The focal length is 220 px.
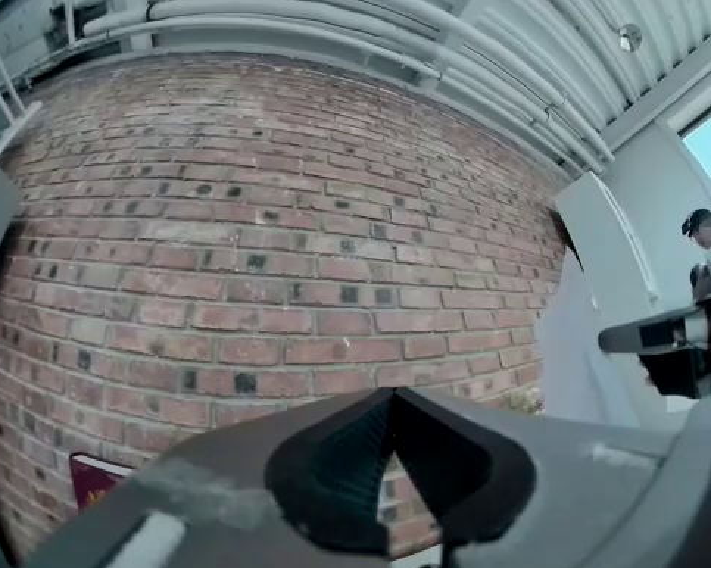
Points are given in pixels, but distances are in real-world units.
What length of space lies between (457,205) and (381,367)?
578 mm

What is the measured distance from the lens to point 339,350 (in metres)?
0.430

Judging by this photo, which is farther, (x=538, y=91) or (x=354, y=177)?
(x=538, y=91)

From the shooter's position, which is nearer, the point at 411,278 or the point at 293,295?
the point at 293,295

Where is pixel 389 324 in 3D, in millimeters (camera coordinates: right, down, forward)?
(73, 89, 475)

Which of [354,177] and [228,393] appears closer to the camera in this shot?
[228,393]

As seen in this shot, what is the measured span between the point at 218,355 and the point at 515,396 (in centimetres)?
71.7

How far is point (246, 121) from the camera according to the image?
57.6 centimetres

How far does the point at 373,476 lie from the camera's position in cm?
8.5

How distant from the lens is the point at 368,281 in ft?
1.633

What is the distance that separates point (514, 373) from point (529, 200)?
0.880 m

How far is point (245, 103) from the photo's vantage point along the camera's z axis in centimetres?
60.3

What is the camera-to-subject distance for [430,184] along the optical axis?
67.5cm

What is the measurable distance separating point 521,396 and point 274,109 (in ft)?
3.855

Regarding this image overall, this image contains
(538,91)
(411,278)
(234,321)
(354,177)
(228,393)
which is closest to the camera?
(228,393)

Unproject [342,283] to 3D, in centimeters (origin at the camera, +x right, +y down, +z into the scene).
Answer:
(-2.9, -0.1, 48.3)

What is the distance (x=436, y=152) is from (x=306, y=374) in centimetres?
89.0

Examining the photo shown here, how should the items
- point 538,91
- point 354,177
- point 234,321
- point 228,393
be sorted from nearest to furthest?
point 228,393 < point 234,321 < point 354,177 < point 538,91

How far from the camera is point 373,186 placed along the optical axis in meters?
0.603

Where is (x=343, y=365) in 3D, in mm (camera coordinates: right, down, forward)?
(-25, 160, 424)

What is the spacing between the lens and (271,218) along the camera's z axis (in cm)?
48.9

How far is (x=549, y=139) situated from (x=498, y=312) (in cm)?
156.4

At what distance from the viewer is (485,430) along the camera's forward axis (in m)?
0.059
